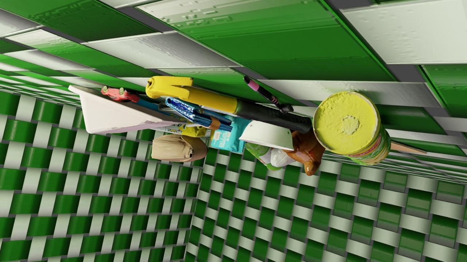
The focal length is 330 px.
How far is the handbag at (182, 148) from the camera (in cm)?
110.5
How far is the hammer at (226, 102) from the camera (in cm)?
57.2
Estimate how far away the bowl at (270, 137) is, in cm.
71.2
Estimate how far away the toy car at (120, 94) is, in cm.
79.1
